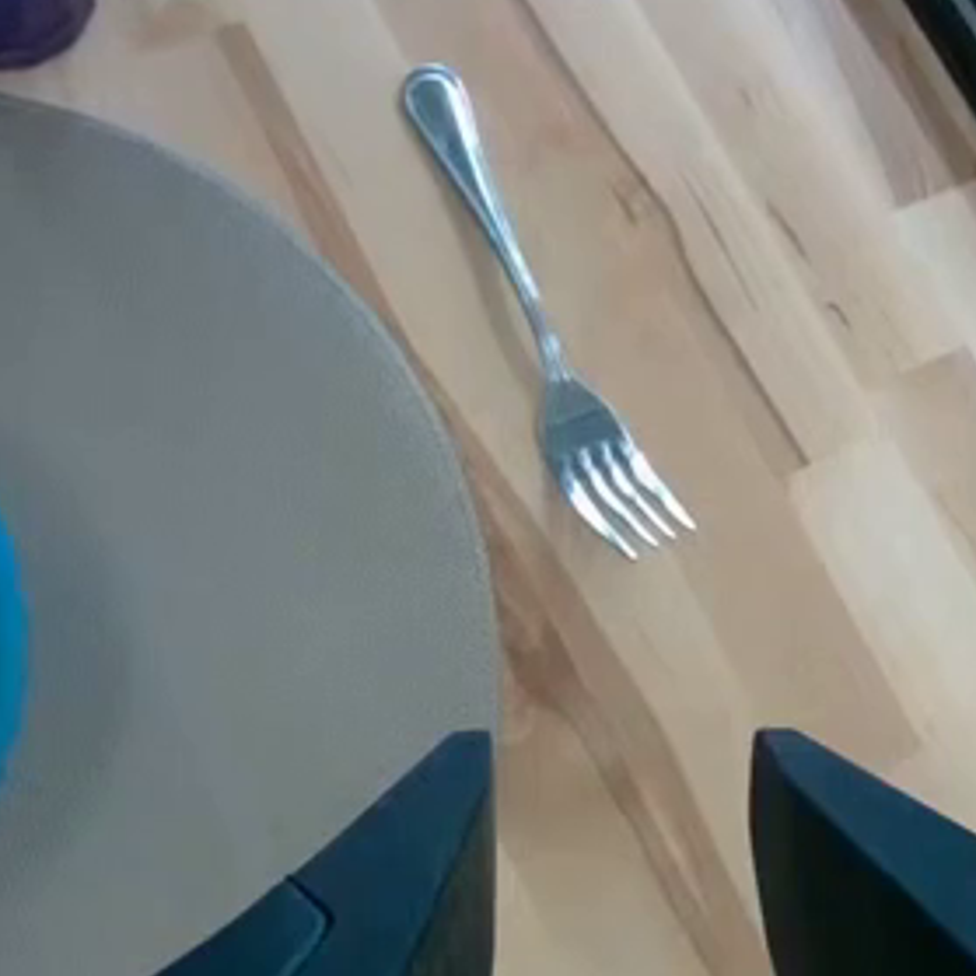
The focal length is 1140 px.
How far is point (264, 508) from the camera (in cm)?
34.4
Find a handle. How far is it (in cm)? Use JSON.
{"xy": [442, 110], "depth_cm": 38.4}
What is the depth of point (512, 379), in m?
0.366
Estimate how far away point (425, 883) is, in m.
0.074
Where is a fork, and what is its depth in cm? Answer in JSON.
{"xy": [610, 484], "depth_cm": 36.1}
